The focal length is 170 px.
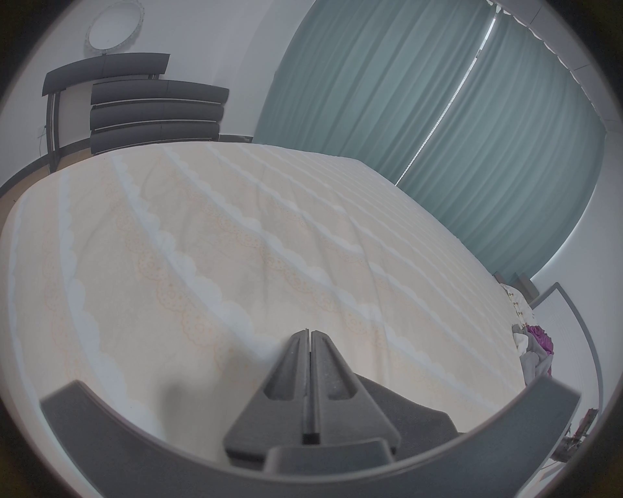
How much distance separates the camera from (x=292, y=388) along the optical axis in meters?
0.053

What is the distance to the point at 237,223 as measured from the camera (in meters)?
0.156

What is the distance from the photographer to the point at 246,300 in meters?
0.108

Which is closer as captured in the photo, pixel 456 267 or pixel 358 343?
pixel 358 343

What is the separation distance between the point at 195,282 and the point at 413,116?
1624 mm

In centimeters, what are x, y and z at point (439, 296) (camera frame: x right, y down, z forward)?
(21.1, 7.6, 22.8)

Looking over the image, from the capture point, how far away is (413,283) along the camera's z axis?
0.705 ft

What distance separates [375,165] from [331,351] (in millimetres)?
1519

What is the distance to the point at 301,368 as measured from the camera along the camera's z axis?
6.4 cm

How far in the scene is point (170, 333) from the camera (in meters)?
0.071

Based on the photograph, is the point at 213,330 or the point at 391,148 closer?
the point at 213,330

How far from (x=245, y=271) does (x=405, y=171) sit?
4.862 ft

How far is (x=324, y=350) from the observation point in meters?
0.075

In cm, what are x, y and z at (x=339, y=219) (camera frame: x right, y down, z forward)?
(4.3, -4.4, 24.8)

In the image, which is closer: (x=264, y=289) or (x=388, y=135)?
(x=264, y=289)

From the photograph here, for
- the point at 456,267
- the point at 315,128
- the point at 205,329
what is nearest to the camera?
the point at 205,329

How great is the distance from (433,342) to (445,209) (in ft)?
4.717

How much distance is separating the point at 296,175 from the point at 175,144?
228 millimetres

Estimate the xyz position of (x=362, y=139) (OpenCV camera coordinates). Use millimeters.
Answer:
(436, -931, 1238)

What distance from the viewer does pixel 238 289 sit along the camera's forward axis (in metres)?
0.111

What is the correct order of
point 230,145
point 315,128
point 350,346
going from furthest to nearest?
point 315,128 → point 230,145 → point 350,346

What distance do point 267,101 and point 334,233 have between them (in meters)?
2.135

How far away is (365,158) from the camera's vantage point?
1292mm
